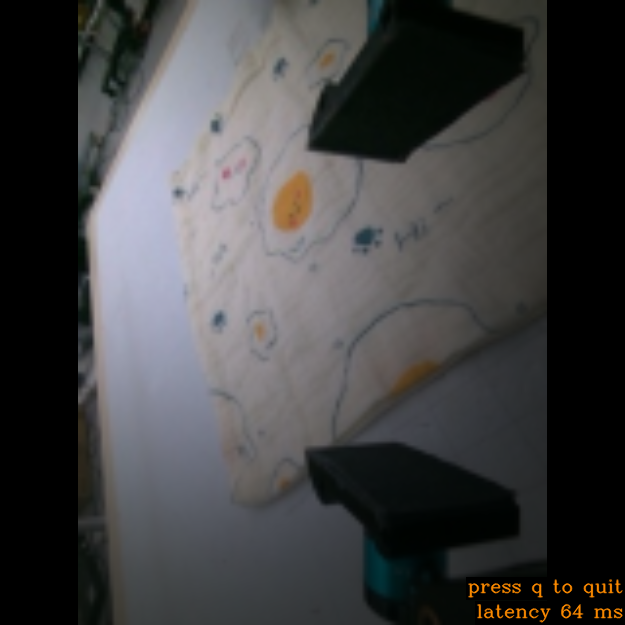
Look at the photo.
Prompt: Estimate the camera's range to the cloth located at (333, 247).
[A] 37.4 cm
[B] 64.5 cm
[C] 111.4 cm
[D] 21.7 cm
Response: D

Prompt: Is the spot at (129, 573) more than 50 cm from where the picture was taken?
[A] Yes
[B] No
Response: B

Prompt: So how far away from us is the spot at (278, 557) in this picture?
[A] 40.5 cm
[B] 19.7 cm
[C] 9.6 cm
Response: B

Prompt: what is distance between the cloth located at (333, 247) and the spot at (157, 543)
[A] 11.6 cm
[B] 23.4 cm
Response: B

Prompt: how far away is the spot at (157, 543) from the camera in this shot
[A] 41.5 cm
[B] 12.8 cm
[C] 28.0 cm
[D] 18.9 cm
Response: C

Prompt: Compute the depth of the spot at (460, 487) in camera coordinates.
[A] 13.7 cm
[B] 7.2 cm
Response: B

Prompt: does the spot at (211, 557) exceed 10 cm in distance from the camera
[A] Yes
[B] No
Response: A

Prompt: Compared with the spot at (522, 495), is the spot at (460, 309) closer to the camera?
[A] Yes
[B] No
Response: B

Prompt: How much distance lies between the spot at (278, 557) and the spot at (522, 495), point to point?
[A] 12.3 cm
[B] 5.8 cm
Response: A

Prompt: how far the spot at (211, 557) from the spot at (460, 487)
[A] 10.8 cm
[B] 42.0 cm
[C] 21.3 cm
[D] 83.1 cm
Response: C

